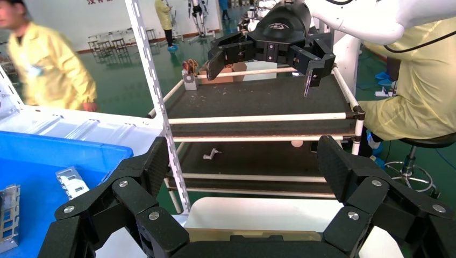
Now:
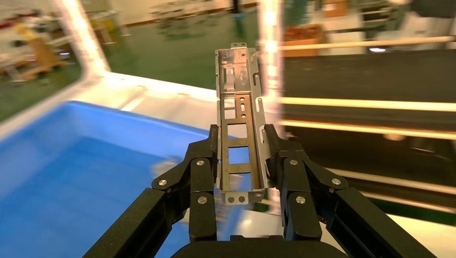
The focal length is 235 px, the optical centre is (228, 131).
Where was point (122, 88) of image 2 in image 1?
[38, 117]
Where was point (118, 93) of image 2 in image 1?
[34, 122]
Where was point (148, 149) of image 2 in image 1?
[53, 161]
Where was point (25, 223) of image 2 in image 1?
out of view
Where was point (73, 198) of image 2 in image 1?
out of view
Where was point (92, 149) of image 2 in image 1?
[3, 166]
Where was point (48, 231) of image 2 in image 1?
out of view
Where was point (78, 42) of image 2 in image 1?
out of view
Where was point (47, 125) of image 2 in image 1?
out of view
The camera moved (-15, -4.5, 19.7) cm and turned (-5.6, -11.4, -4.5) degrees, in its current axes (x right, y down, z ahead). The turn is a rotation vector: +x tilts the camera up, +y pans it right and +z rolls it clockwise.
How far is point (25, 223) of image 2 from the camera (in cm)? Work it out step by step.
Same point in image 1: out of view, so can't triangulate
Depth by eye ≈ 29.5 cm
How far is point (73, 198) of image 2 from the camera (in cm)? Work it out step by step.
Same point in image 1: out of view, so can't triangulate
Depth by eye ≈ 32.5 cm
